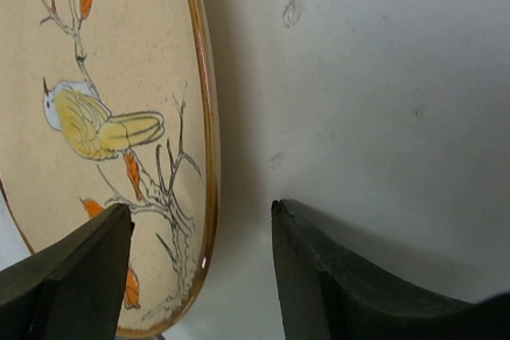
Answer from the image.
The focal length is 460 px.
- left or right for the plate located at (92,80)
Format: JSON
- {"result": "left"}
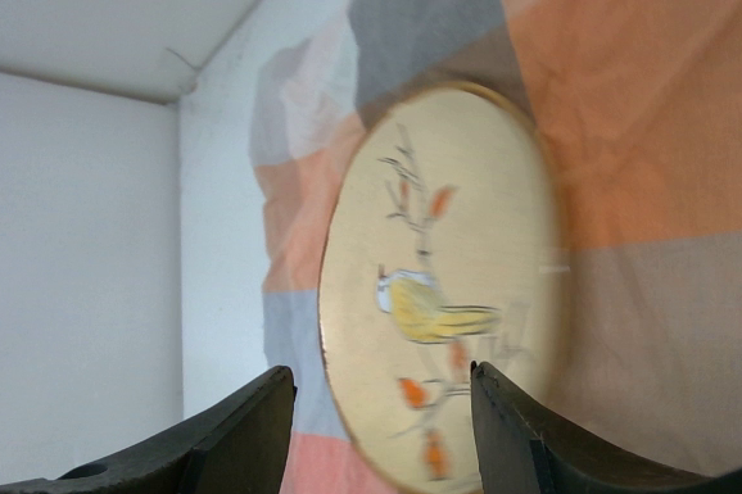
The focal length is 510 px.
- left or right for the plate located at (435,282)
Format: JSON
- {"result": "right"}
